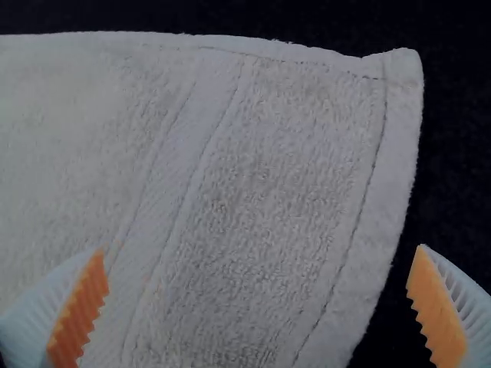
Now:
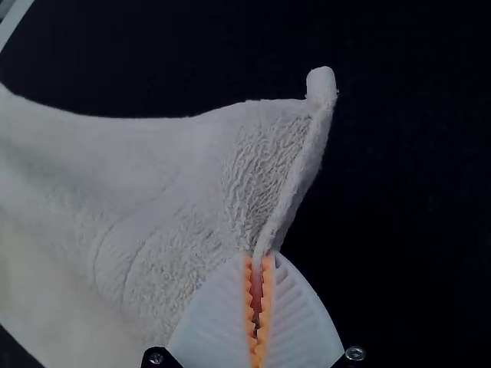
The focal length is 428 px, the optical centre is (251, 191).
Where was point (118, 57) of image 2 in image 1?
out of view
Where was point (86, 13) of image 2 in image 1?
out of view
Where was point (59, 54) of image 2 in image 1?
out of view
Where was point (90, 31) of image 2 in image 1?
out of view
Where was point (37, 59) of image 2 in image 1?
out of view
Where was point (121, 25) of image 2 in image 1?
out of view
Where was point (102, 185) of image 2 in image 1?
out of view
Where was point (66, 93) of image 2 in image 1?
out of view
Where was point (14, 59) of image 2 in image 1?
out of view
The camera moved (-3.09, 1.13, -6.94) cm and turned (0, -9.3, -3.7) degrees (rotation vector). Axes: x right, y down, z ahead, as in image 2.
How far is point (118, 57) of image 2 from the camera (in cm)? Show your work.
Match in image 1: out of view, so can't triangulate
Depth by eye ≈ 33.5 cm
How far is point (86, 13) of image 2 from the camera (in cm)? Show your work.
Match in image 1: out of view, so can't triangulate
Depth by eye ≈ 40.9 cm
